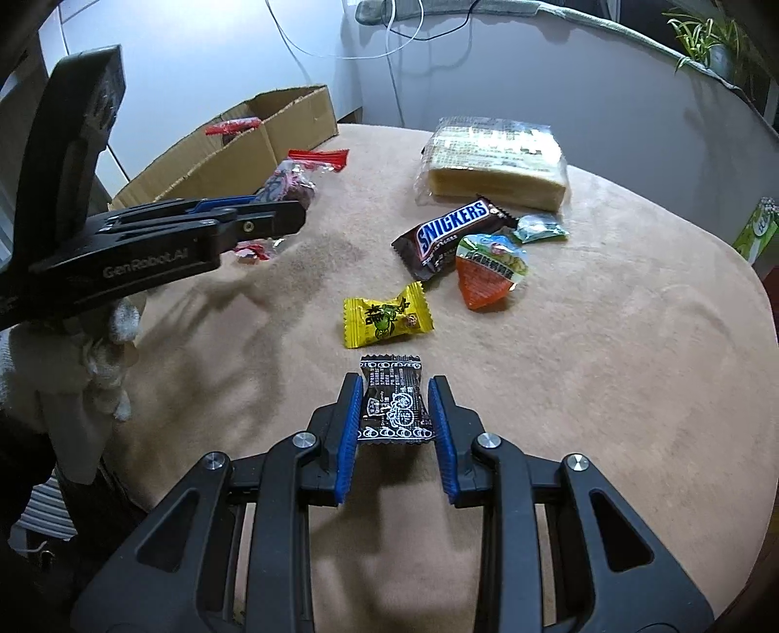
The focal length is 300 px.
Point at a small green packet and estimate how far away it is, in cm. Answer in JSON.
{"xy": [541, 230], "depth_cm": 18.3}
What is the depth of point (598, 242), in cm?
17.9
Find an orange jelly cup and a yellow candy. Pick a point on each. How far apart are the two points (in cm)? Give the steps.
Orange jelly cup: pixel (488, 278), depth ~ 15.8 cm
Yellow candy: pixel (386, 316), depth ~ 15.6 cm
Difference across the image ~ 5.9 cm
Depth difference = 15.8 - 15.6 = 0.2 cm
Distance = sqrt(difference across the image**2 + depth difference**2) = sqrt(5.9**2 + 0.2**2) = 5.9 cm
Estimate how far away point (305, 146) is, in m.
0.277
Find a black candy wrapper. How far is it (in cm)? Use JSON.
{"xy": [394, 402], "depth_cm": 10.9}
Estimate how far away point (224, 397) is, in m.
0.146
